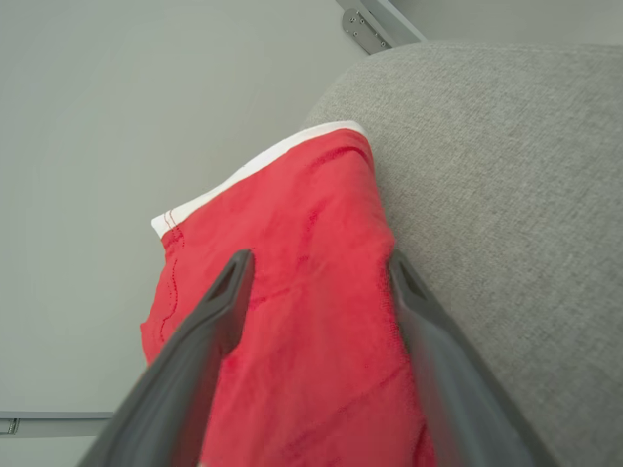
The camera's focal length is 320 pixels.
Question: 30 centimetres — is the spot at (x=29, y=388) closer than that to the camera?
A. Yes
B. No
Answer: B

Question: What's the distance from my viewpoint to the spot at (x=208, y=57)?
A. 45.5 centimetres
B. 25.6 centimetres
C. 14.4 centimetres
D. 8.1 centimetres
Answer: A

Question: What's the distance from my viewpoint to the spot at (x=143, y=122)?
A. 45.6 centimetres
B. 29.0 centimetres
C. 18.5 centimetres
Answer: A

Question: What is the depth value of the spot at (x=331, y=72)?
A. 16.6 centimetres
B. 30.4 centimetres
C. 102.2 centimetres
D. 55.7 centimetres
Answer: D

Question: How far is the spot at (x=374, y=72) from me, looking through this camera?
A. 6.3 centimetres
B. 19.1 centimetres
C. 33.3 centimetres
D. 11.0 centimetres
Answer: B

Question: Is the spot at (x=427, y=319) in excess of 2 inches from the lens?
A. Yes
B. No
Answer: A

